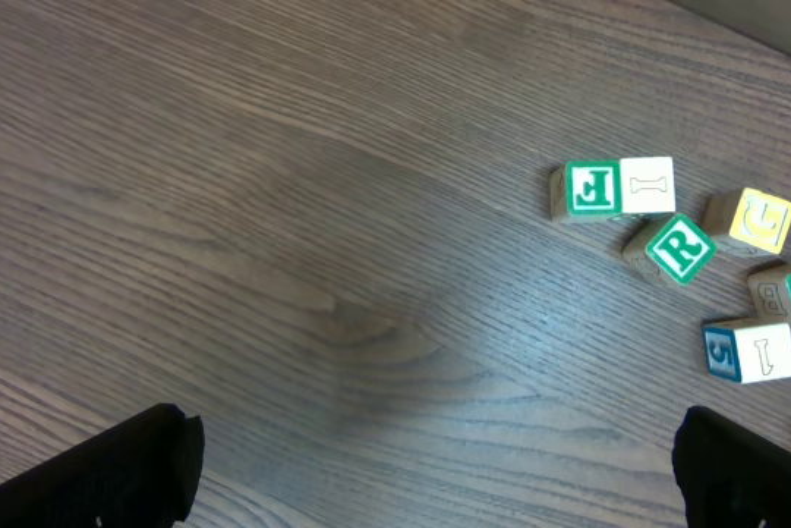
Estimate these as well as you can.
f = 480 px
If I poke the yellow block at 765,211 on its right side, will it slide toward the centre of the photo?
Yes
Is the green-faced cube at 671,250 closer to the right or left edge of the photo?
Right
